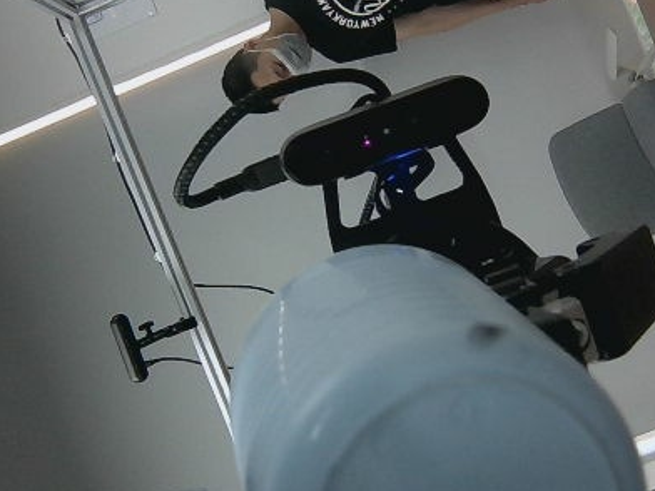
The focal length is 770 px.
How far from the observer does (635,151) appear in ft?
7.167

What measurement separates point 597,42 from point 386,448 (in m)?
2.494

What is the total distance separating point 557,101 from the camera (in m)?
2.397

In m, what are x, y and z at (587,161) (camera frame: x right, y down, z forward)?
(0.765, -0.249, 2.227)

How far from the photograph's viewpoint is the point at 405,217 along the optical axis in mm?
312

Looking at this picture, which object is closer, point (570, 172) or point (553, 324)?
point (553, 324)

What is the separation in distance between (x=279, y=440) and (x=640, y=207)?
7.376 ft

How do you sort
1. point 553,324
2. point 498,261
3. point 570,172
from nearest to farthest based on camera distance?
point 553,324 < point 498,261 < point 570,172

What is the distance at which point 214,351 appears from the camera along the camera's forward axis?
1371 millimetres

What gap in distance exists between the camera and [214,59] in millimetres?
2517

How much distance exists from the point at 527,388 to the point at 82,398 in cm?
270.5

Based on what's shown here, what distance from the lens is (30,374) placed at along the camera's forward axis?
2658 millimetres

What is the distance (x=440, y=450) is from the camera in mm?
115

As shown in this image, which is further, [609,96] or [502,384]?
[609,96]

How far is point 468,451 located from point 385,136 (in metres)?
0.210

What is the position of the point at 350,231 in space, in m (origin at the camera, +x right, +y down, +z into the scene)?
(0.010, -0.006, 0.343)

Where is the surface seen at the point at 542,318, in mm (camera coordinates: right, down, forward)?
(58, 20, 206)

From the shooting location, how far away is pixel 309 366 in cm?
13.0

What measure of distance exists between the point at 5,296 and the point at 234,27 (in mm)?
1173

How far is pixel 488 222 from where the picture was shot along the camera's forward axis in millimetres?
300

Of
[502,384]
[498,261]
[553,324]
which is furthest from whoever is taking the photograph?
[498,261]

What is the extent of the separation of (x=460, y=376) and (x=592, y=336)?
106 millimetres

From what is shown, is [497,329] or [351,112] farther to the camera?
[351,112]
